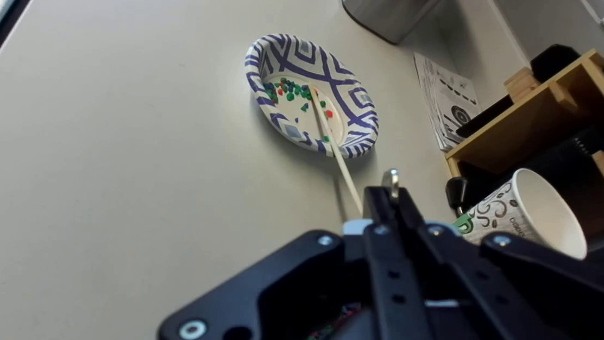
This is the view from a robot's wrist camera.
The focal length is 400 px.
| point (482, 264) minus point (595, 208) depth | -28.6 cm |
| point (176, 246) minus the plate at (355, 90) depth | -16.7 cm |
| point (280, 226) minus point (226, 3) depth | -12.5 cm |
